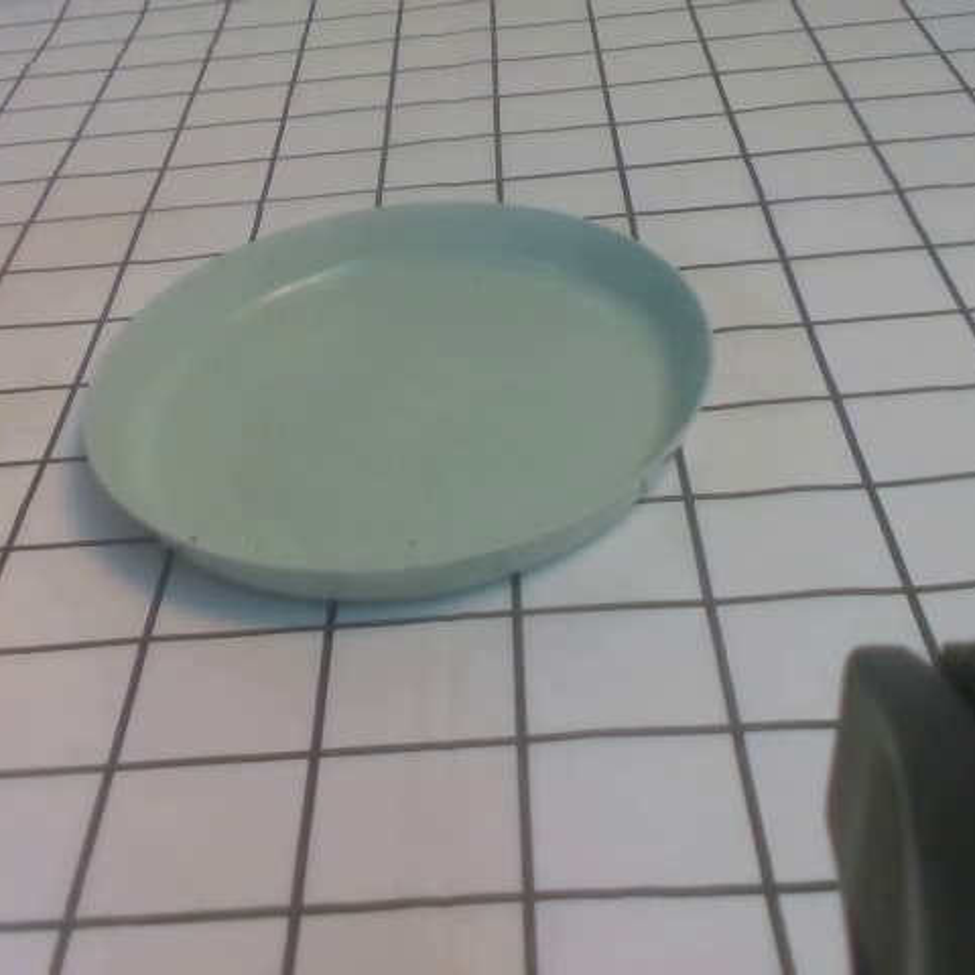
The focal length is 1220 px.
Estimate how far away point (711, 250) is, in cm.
44.1
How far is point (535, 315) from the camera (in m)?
0.41
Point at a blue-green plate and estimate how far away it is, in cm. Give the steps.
Position in the image: (397, 397)
Edge pixels: (83, 428), (707, 378)
Size in pixels = √((707 − 83)² + (428 − 378)²) = 626 px
Actual size ≈ 18.1 cm
Distance from the camera = focal length × actual size / size in pixels = 1220 × 18.1 / 626 = 35.3 cm
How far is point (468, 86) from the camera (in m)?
0.57
